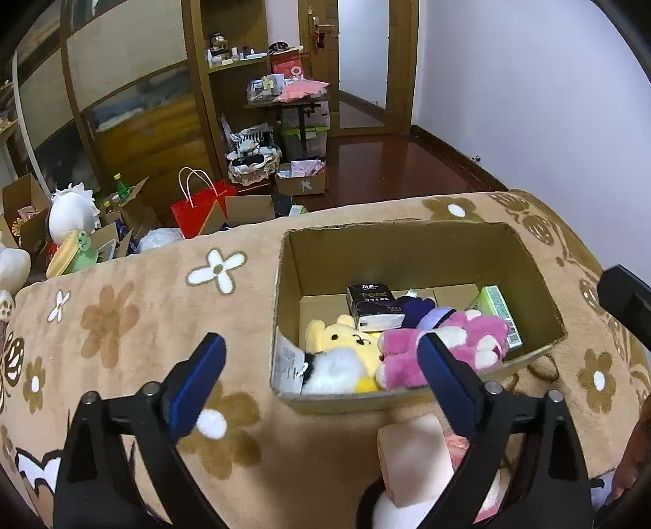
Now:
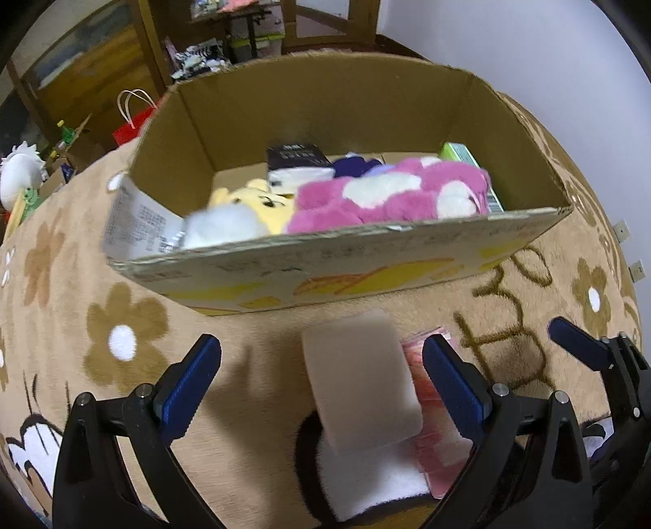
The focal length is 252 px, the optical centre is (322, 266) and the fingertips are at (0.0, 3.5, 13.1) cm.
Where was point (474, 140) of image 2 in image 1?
[503, 279]
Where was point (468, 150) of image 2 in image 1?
[498, 290]
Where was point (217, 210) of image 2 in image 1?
[334, 354]
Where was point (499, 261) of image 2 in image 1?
[515, 371]
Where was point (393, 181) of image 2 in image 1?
[449, 336]
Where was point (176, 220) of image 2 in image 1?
[300, 353]
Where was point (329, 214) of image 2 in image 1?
[409, 360]
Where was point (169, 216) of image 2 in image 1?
[296, 350]
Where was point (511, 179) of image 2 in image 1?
[527, 313]
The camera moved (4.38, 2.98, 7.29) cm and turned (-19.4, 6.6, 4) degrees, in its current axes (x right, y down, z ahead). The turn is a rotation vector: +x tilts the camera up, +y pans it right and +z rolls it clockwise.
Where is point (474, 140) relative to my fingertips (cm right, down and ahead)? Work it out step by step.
In image 1: (503, 279)
Lens distortion: too large to triangulate
Depth by eye ≈ 17.1 cm
Right of the camera ≈ 13.4 cm
Down from the camera ≈ -11.0 cm
Offset = (right, down, depth) − fingertips = (13.4, -11.0, 17.1) − (0.0, 3.5, 13.1) = (13.4, -14.5, 4.0) cm
Between the fingers? no
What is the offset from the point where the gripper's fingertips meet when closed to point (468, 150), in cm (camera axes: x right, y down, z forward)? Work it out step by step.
In image 1: (498, 290)
Lens distortion: too large to triangulate
Depth by eye ≈ 16.5 cm
Right of the camera ≈ 12.0 cm
Down from the camera ≈ -9.4 cm
Offset = (right, down, depth) − fingertips = (12.0, -9.4, 16.5) − (0.0, 3.5, 13.1) = (12.0, -12.9, 3.4) cm
Between the fingers? no
